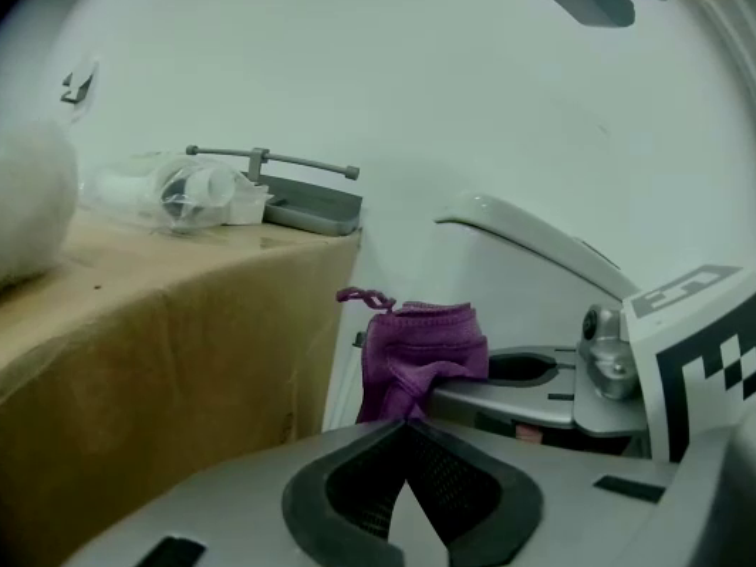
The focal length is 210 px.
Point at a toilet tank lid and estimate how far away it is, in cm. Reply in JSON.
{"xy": [489, 213], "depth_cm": 14.0}
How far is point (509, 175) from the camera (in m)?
0.314
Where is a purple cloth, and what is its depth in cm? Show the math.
Location: (419, 343)
Endpoints: (362, 356), (484, 336)
Span in the image = √((484 − 362)² + (356 − 336)²) = 124 px
Actual span ≈ 7.5 cm
Distance from the camera = focal length × actual span ÷ span in the image = 210 × 7.5 ÷ 124 = 12.7 cm
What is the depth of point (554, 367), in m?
0.117
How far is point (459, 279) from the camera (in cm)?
16.3
